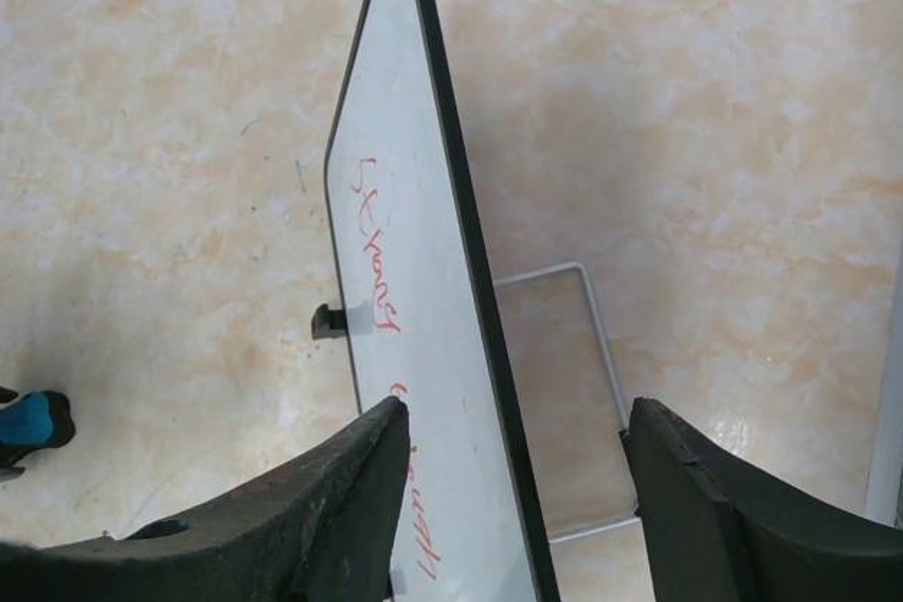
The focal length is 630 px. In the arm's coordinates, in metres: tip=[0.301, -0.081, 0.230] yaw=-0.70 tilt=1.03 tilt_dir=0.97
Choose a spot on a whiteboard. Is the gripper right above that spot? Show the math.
Whiteboard: pixel (473, 576)
Where the gripper would land: (592, 416)
Gap right in the picture ≈ -0.030 m
Gap up in the picture ≈ -0.056 m
Picture right, in the arm's axes = (cos(yaw), sin(yaw)) = (cos(-0.70), sin(-0.70)) = (0.765, -0.644)
Picture up, in the arm's axes = (-sin(yaw), cos(yaw)) = (0.644, 0.765)
Move = gap right × picture right + gap up × picture up = -0.030 × (0.765, -0.644) + (-0.056) × (0.644, 0.765) = (-0.059, -0.024) m
Target = tip + move = (0.301, -0.081) + (-0.059, -0.024) = (0.242, -0.105) m
Distance to move = √((-0.059)² + (-0.024)²) = 0.064 m
Lined up (within 0.02 m)? 0.064 ≥ 0.02, so no
